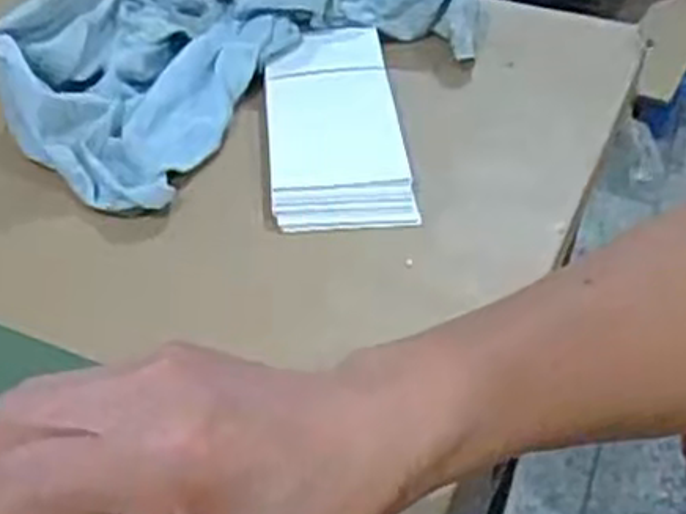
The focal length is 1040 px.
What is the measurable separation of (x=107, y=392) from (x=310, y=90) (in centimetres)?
50.9

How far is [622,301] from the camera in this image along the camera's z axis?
0.351 m

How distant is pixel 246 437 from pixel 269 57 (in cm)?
53.6

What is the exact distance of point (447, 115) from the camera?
2.528 feet

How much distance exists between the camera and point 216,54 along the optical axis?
2.556ft

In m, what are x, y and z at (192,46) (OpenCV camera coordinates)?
(-0.112, -0.156, 0.778)

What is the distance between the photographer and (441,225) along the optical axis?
2.221 feet

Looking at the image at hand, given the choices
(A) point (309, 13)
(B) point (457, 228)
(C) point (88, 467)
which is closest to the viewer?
(C) point (88, 467)

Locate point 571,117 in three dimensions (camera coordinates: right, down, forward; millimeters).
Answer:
(167, -102, 786)

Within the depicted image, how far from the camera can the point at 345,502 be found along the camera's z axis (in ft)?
0.954

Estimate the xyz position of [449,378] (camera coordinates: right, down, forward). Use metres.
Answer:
(0.032, 0.037, 0.321)

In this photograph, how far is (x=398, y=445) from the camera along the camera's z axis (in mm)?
302

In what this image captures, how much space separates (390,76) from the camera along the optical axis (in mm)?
788

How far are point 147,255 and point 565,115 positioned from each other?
337 mm

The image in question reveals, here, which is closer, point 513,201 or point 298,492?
point 298,492

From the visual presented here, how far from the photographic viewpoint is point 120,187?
660mm

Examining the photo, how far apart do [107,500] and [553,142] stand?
564mm

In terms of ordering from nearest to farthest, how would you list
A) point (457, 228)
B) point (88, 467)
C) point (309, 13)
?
point (88, 467) → point (457, 228) → point (309, 13)

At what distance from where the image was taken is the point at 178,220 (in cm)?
65.1

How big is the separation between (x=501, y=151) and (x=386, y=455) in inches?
19.00

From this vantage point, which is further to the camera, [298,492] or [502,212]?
[502,212]

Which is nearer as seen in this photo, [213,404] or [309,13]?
[213,404]

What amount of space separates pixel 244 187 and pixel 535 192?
197mm
